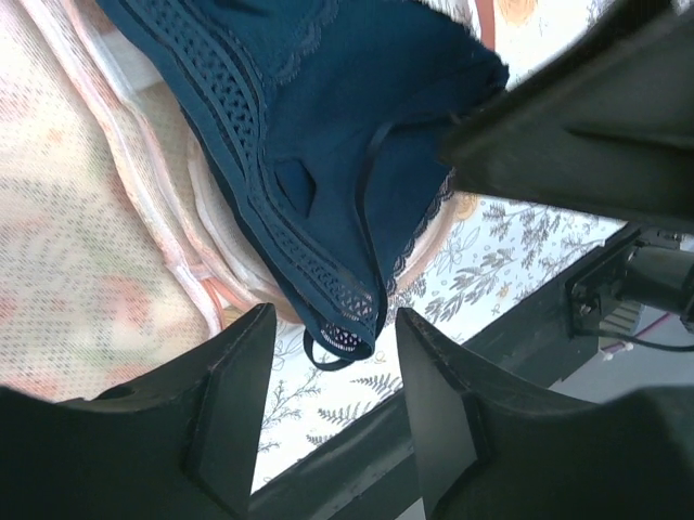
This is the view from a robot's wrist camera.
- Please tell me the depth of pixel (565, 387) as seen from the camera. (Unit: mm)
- Around 453 millimetres.
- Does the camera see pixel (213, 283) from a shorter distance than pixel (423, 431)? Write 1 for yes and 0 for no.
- 0
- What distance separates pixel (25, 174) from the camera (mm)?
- 173 millimetres from the camera.
